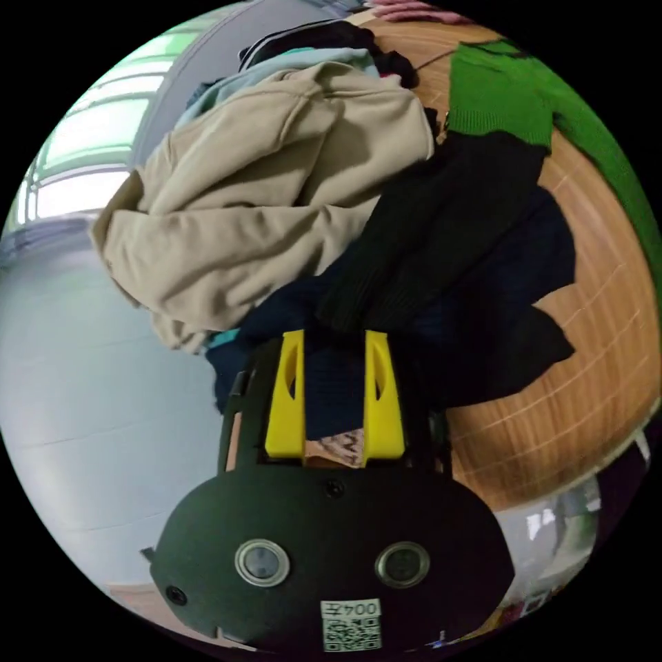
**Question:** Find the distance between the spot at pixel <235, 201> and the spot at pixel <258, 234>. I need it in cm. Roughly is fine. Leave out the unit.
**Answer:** 4

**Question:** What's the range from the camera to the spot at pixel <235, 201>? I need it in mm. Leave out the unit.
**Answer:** 141

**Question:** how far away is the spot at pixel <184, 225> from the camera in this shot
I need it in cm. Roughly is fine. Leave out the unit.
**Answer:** 13

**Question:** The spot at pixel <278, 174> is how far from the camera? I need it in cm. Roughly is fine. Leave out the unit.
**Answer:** 14

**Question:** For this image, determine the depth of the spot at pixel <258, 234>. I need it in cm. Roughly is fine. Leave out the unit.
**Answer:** 17

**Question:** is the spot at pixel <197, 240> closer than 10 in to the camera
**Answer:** Yes.

